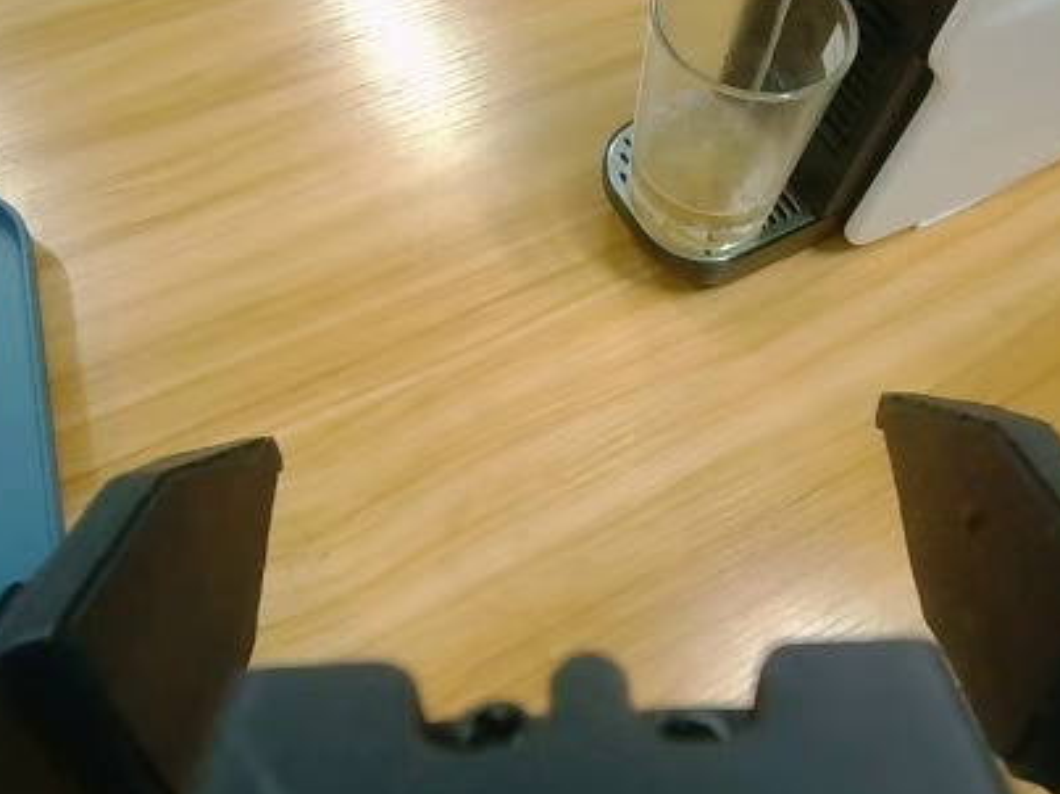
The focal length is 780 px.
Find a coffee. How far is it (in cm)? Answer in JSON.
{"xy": [722, 153], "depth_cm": 28.3}
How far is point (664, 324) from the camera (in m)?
0.347
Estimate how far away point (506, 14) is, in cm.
40.4
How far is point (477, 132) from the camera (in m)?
0.374
